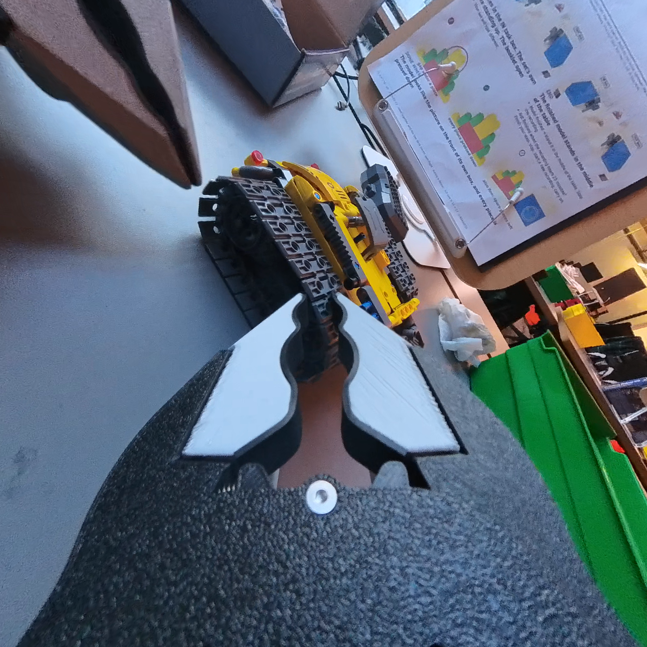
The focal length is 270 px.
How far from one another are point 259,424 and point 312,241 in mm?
117

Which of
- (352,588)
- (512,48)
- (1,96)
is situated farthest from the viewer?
(512,48)

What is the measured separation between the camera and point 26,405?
3.68 inches

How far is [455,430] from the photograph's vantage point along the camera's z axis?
0.226 feet

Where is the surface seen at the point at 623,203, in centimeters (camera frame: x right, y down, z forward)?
(34.2, -13.7, 30.9)

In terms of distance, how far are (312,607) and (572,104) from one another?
0.481 m

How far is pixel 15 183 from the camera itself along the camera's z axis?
11.6cm

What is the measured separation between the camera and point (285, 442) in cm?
7.0

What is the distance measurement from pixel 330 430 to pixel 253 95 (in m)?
0.330

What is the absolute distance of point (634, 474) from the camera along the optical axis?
0.338m

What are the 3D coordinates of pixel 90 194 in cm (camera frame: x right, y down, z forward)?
(-11.5, -6.4, 13.4)

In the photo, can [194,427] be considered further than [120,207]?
No

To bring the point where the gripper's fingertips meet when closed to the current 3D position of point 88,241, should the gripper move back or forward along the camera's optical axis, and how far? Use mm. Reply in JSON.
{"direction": "back", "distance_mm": 27}

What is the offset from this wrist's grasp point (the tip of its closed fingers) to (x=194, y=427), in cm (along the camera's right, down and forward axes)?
(-3.2, 4.0, -8.4)

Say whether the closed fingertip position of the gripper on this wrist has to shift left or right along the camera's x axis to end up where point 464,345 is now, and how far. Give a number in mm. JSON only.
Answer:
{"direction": "right", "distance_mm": 176}

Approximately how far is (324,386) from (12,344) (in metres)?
0.150

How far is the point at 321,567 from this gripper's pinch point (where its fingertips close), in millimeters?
122

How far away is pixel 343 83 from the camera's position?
52.7 centimetres

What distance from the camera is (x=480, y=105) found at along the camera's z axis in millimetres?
321

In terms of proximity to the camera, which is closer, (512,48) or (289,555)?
(289,555)

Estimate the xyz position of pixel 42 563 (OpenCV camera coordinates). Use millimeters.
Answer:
(-86, 73, 83)

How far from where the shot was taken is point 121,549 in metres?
0.048

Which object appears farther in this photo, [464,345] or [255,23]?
[464,345]

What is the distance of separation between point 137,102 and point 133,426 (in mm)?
127

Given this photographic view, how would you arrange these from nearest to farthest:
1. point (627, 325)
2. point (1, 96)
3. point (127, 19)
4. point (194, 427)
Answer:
point (194, 427)
point (127, 19)
point (1, 96)
point (627, 325)

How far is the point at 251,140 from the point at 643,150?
1.383 ft

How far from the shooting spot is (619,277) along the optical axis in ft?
10.726
